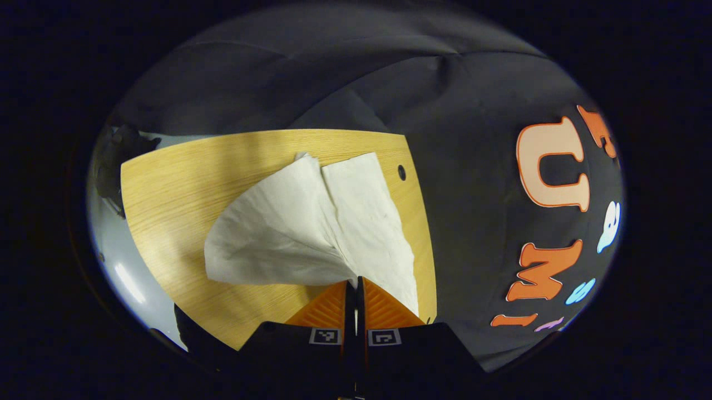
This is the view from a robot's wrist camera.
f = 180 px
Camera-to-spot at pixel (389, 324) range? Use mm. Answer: 71 mm
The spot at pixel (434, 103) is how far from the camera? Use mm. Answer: 467 mm
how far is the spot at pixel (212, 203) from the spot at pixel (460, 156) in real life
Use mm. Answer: 661 mm
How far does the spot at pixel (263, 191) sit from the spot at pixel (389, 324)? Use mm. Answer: 204 mm
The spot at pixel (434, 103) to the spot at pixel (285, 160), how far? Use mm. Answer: 533 mm
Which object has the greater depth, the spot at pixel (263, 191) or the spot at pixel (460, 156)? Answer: The spot at pixel (460, 156)
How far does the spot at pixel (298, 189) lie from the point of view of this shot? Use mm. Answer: 236 mm
